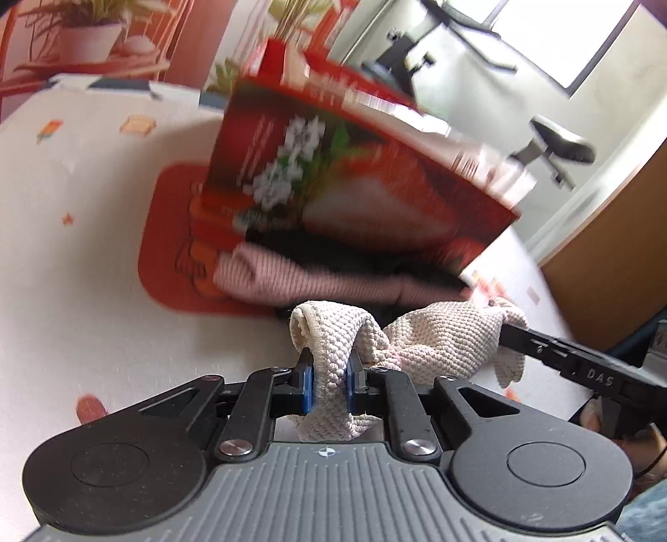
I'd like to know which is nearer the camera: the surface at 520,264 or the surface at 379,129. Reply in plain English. Depth-wise, of the surface at 520,264 and the surface at 379,129, the nearer is the surface at 379,129.
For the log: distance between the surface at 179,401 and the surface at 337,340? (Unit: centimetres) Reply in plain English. The Euclidean distance from the surface at 179,401 to the surface at 337,340 measures 7.4 cm.
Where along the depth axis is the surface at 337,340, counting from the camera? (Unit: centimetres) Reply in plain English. The z-distance from the camera to the surface at 337,340 is 13.5 cm.
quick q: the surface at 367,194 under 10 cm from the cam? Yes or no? No
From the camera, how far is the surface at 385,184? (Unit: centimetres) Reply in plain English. The photo places the surface at 385,184 at a depth of 25.3 cm.
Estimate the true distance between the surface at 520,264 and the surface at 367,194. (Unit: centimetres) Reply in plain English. The surface at 520,264 and the surface at 367,194 sit about 49.8 cm from each other.
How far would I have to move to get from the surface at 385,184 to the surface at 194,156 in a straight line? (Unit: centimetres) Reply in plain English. The surface at 385,184 and the surface at 194,156 sit about 20.4 cm from each other.
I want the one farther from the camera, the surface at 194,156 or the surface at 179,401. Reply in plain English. Between the surface at 194,156 and the surface at 179,401, the one lying at greater depth is the surface at 194,156.
